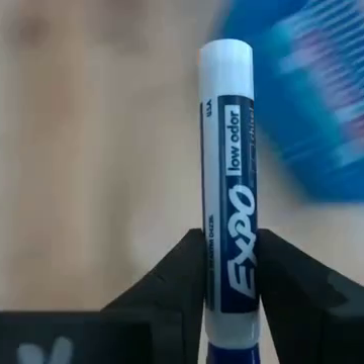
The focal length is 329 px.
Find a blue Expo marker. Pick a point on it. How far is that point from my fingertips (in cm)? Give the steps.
Where the fingertips would meet: pixel (230, 239), depth ≈ 10.9 cm
Blue Expo marker: pixel (226, 173), depth ≈ 9.4 cm
Ahead = object depth - fingertip depth = 9.4 - 10.9 = -1.5 cm
Right of the fingertips ≈ -0.2 cm
Down from the fingertips ≈ -2.1 cm
Straight-line distance = √(ahead² + right² + down²) = √((-1.5)² + (-0.2)² + (-2.1)²) = 2.6 cm
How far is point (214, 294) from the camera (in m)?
0.091
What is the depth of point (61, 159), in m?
0.169
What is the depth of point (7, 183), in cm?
15.6
